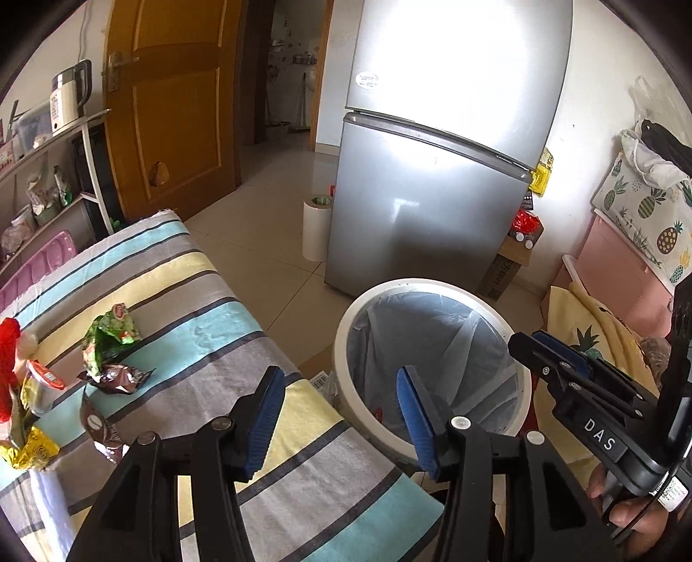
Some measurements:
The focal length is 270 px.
Query: Is the spot at pixel column 213, row 161 further back in the scene than the spot at pixel column 271, row 130? Format: JSON
Result: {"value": false}
Query: i need the depth for the spot at pixel column 264, row 100
(Unit: metres) Format: JSON
Result: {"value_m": 2.18}
Query: how far away is the spot at pixel column 536, row 285 from the camera in this shot
(Unit: metres) Format: JSON
Result: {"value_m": 1.12}
